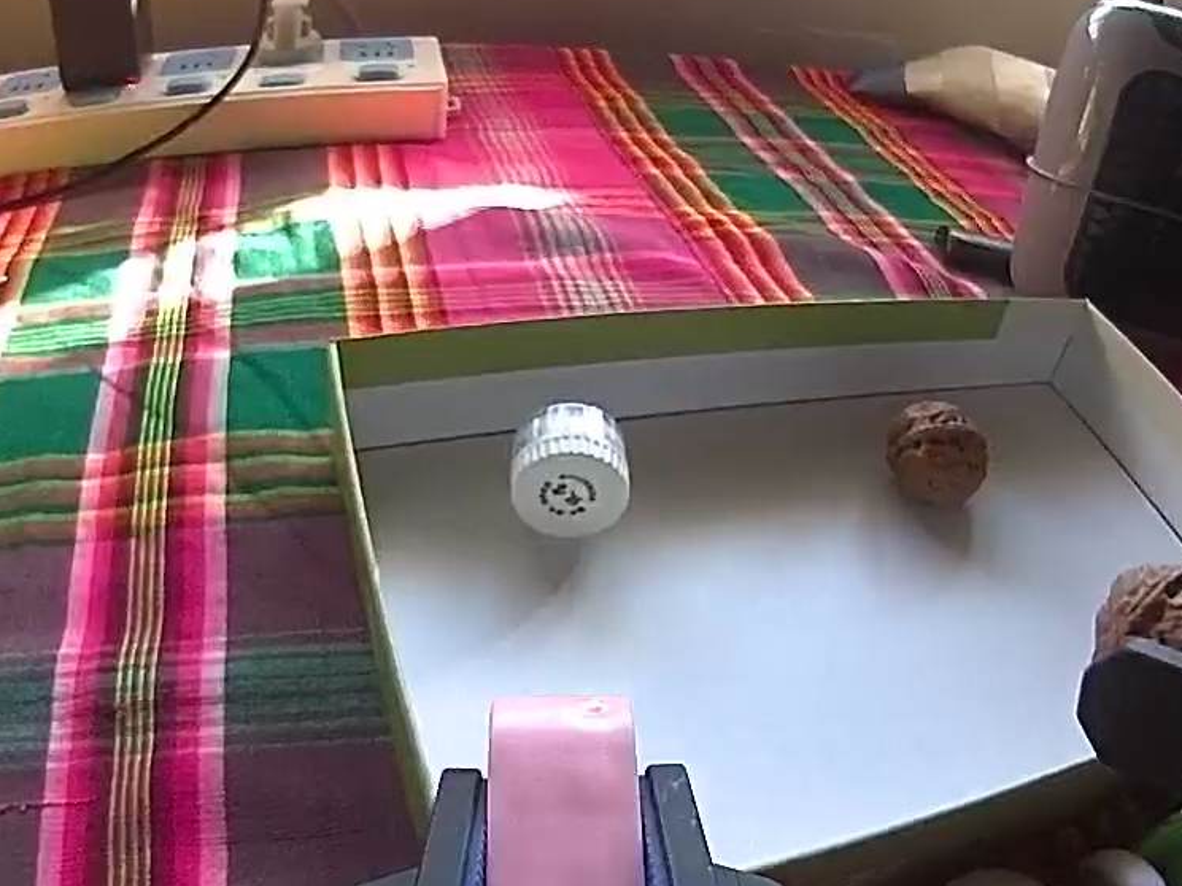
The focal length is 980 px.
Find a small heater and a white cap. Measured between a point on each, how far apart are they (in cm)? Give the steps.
Small heater: pixel (1179, 183), depth ≈ 27.8 cm
White cap: pixel (571, 469), depth ≈ 21.6 cm
Difference across the image ≈ 24.3 cm
Depth difference = 27.8 - 21.6 = 6.2 cm
Total distance = √(difference across the image² + depth difference²) = √(24.3² + 6.2²) = 25.1 cm
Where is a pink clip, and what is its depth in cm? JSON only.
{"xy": [563, 867], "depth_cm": 10.4}
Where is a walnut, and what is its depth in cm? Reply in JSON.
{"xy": [936, 450], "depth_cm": 24.0}
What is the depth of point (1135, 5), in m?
0.257
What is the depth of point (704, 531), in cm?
23.8
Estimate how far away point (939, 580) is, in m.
0.235
